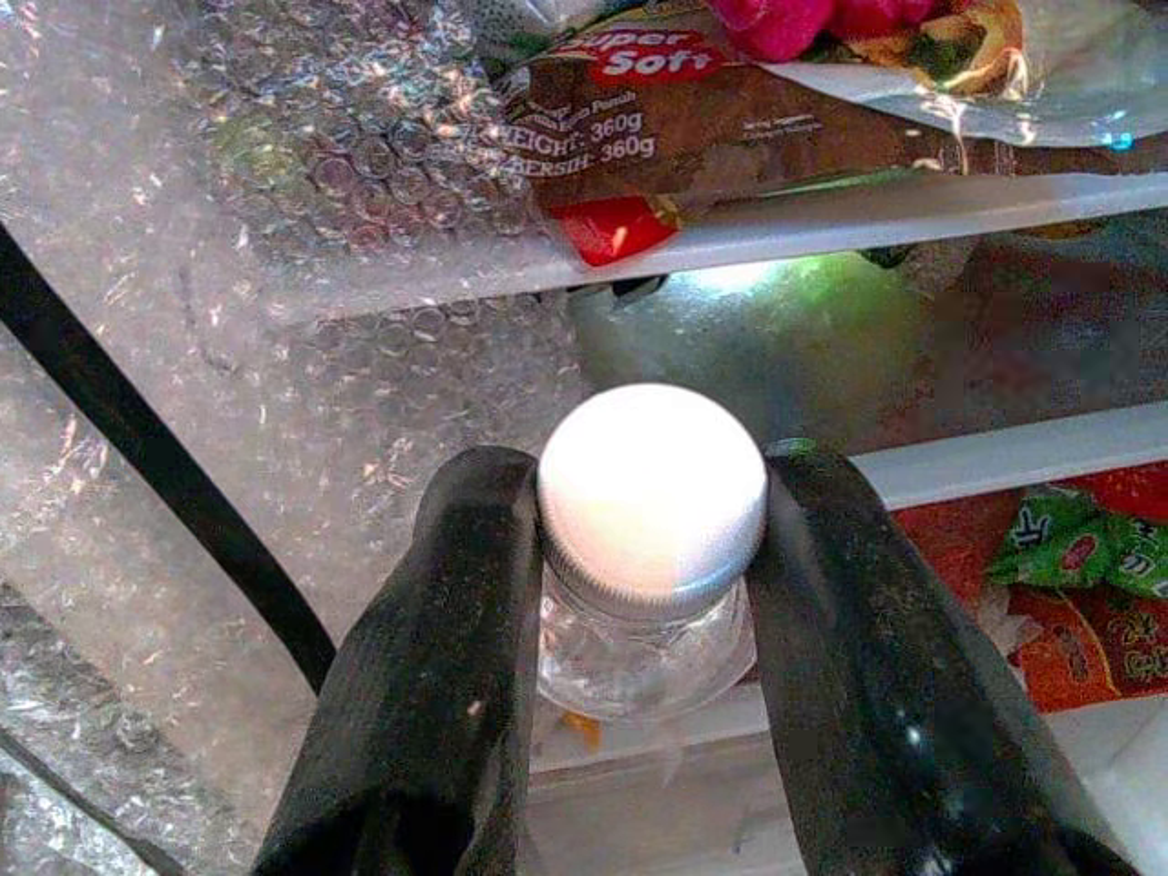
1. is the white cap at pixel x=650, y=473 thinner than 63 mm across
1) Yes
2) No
1) Yes
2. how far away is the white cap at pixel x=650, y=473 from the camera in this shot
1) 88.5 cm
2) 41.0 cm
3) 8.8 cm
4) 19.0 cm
3) 8.8 cm
